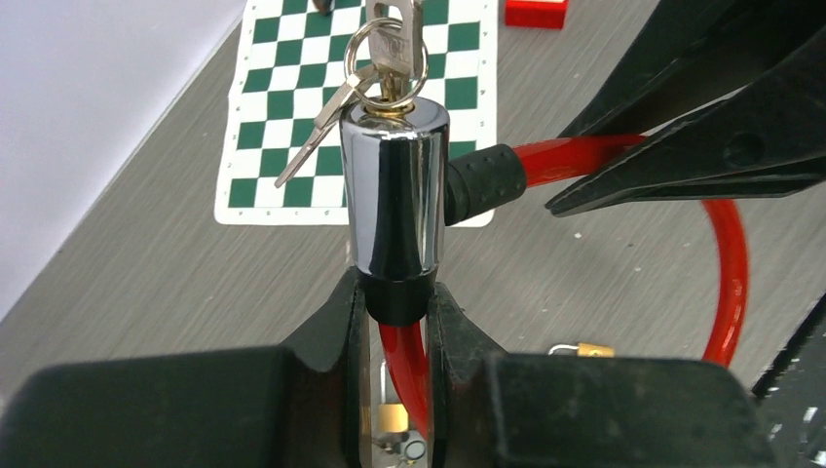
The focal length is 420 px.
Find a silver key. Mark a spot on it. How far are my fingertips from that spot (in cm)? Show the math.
Where the fingertips would meet: pixel (403, 287), depth ≈ 14.9 cm
Silver key: pixel (394, 44), depth ≈ 9.6 cm
Forward = object depth - fingertip depth = 9.6 - 14.9 = -5.3 cm
Right of the fingertips ≈ -0.1 cm
Down from the fingertips ≈ -6.2 cm
Distance = sqrt(forward^2 + right^2 + down^2) = sqrt((-5.3)^2 + (-0.1)^2 + (-6.2)^2) = 8.2 cm
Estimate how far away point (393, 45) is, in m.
0.097
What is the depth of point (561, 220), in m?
0.423
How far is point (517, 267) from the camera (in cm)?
42.3
